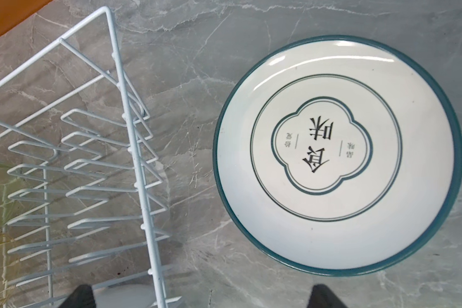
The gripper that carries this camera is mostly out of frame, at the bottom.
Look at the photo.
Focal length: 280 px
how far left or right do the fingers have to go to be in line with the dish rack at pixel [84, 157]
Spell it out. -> One hundred fifty-eight millimetres left
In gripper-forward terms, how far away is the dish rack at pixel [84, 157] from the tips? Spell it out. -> Two hundred sixty-one millimetres
